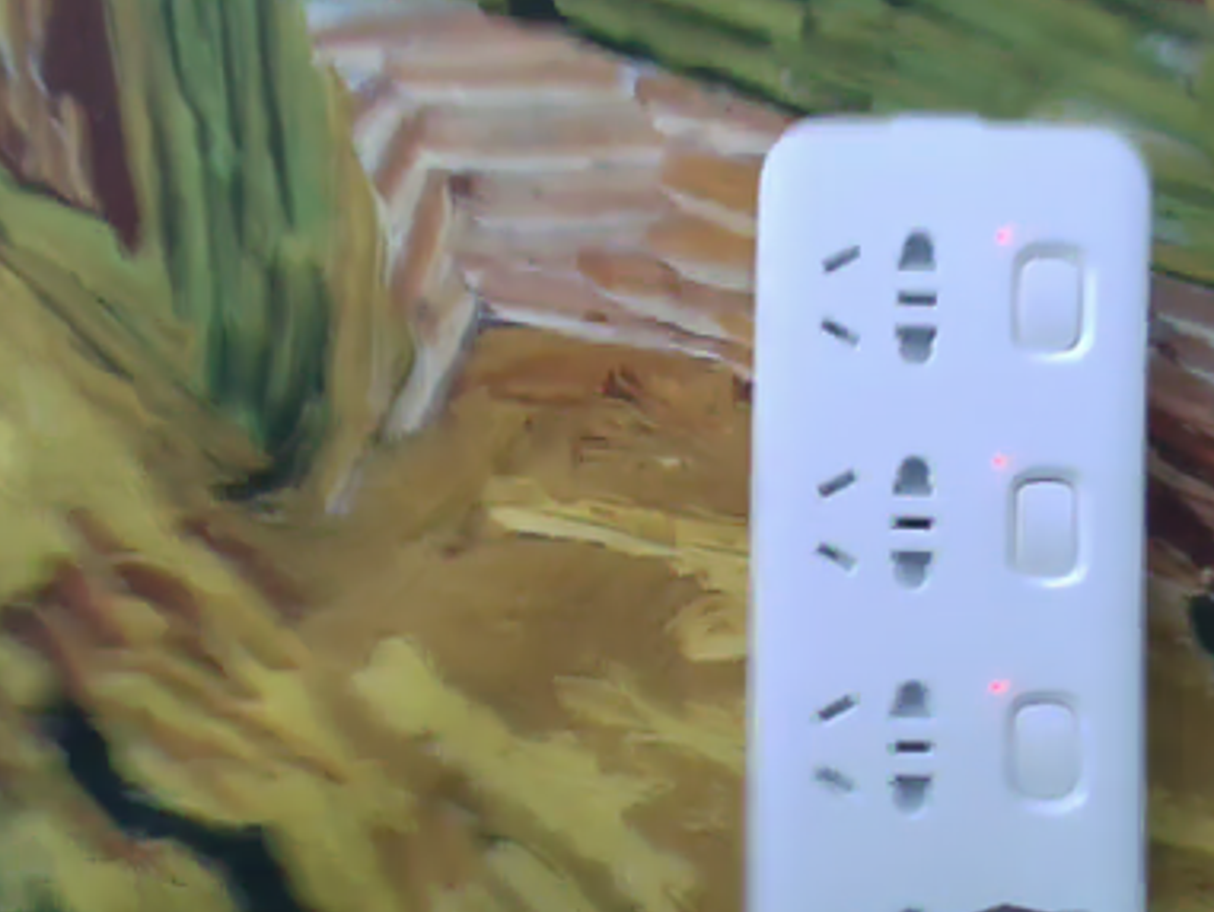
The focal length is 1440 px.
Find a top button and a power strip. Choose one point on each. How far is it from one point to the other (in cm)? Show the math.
Top button: at (1049, 272), depth ≈ 27.0 cm
Power strip: at (951, 224), depth ≈ 27.0 cm
Difference in the image plane ≈ 2.1 cm
Depth difference = 27.0 - 27.0 = 0.0 cm
Distance = sqrt(difference in the image plane^2 + depth difference^2) = sqrt(2.1^2 + 0.0^2) = 2.1 cm
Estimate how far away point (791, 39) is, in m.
0.296
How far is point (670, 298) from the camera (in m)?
0.295
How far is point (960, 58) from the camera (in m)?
0.297
